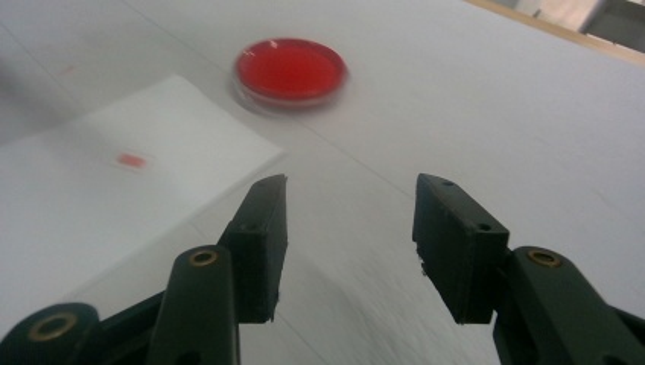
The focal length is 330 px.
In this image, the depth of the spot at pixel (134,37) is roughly 262 mm.
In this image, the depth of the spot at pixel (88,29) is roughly 265 mm.
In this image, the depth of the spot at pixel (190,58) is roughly 247 mm.
